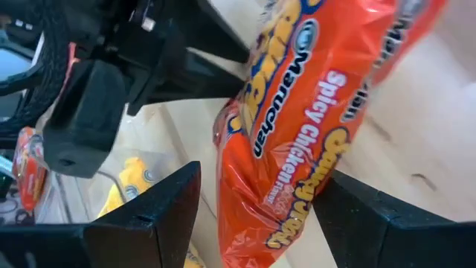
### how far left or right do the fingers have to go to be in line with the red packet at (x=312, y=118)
The lateral offset of the red packet at (x=312, y=118) from the gripper fingertips is 1.4 cm right.

